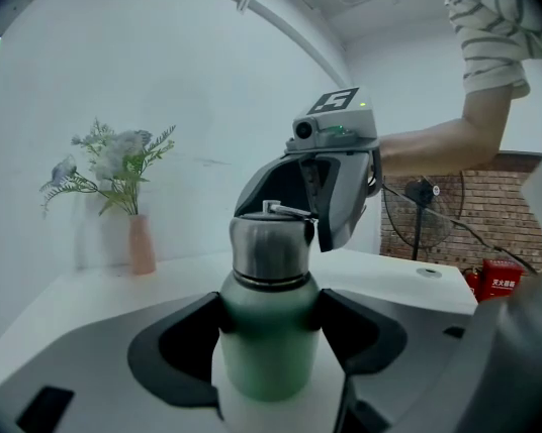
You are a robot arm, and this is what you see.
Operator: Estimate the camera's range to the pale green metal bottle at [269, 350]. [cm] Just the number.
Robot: 8.0
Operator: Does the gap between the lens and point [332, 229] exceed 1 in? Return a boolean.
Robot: True
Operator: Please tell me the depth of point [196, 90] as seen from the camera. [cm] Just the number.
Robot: 38.0
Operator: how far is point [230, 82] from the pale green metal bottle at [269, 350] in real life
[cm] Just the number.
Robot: 71.8
